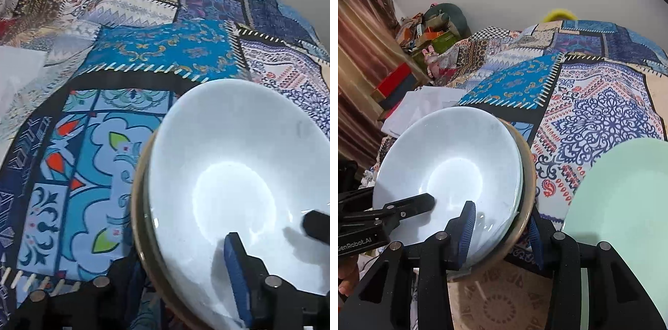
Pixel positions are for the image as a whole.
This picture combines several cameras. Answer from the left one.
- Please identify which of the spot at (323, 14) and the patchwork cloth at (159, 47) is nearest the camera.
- The patchwork cloth at (159, 47)
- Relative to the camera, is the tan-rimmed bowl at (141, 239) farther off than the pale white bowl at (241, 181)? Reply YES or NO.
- NO
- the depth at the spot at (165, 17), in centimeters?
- 42.2 cm
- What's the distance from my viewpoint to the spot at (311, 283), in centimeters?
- 10.5 cm
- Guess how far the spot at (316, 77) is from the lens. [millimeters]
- 292 mm
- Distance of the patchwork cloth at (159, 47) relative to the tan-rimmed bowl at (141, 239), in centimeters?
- 22.3 cm
